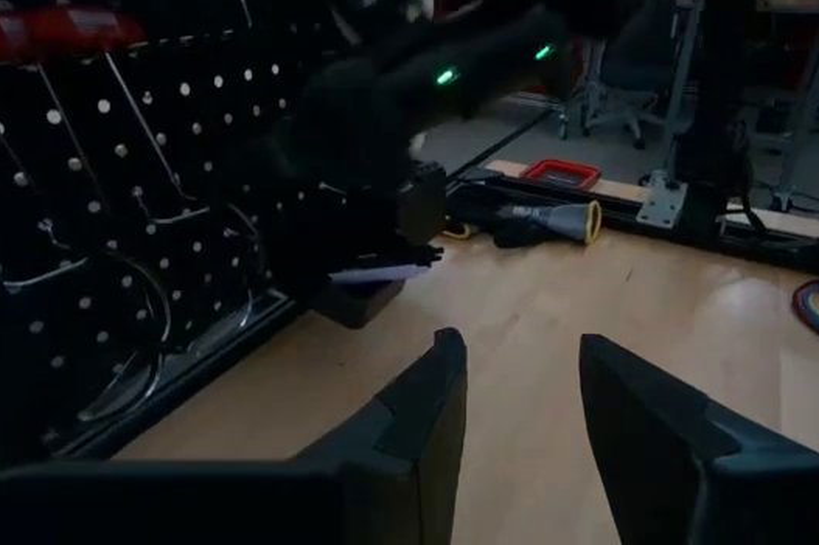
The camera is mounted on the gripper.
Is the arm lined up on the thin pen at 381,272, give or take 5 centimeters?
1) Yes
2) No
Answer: 2
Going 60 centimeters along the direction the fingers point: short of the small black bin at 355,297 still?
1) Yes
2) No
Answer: 2
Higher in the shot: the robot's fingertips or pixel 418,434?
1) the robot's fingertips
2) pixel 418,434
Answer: 1
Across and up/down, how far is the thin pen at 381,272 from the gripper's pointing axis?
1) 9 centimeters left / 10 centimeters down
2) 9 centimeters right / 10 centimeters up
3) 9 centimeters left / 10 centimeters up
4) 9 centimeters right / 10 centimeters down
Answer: 1
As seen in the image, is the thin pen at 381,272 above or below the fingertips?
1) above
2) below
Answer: 1
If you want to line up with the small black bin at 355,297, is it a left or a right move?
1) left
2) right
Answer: 1
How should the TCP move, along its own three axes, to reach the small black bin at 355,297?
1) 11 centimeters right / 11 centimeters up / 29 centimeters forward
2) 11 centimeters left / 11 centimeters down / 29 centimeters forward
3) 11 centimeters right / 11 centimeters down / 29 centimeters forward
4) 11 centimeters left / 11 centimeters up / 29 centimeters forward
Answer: 2
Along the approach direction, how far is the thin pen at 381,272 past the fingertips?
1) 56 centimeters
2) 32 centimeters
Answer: 2
